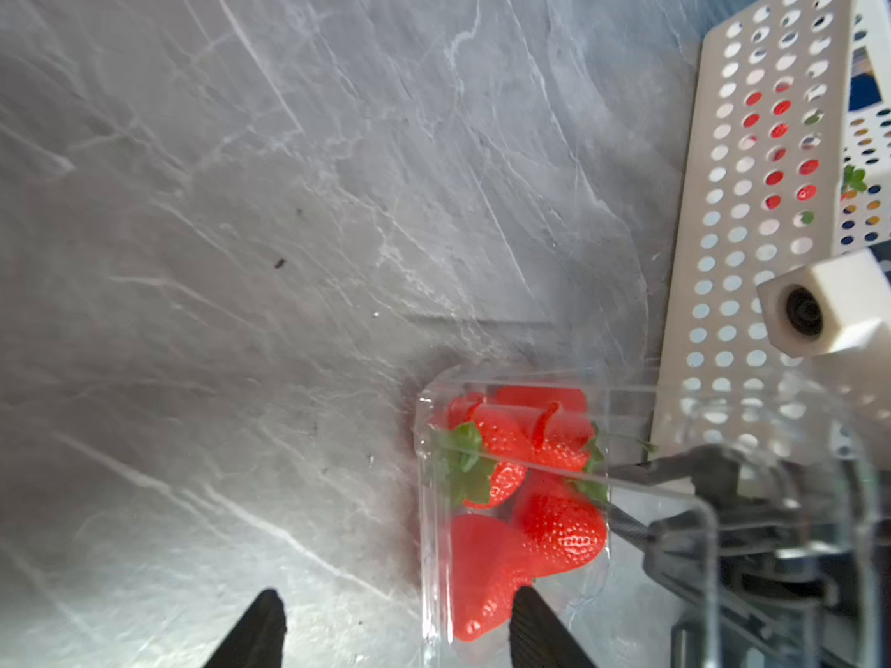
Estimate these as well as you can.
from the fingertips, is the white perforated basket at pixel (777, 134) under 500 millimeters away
Yes
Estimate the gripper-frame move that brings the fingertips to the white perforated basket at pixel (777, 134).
225 millimeters right, 90 millimeters up, 226 millimeters forward
